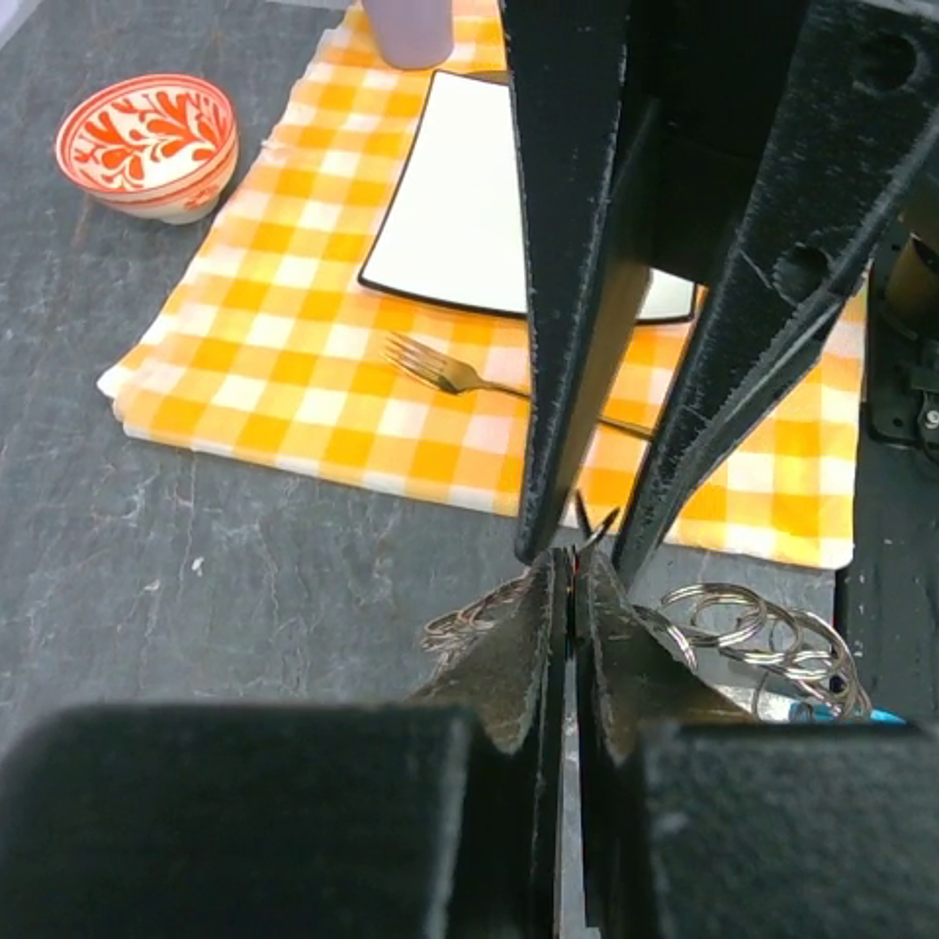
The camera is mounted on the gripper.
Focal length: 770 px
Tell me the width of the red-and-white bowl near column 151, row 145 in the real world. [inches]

About 4.5 inches, judging by the image.

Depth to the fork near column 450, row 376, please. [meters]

0.475 meters or so.

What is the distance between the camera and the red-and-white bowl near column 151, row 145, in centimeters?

I'd say 54.0 centimeters.

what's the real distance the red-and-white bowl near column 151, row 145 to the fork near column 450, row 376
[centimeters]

It's about 29.1 centimeters.

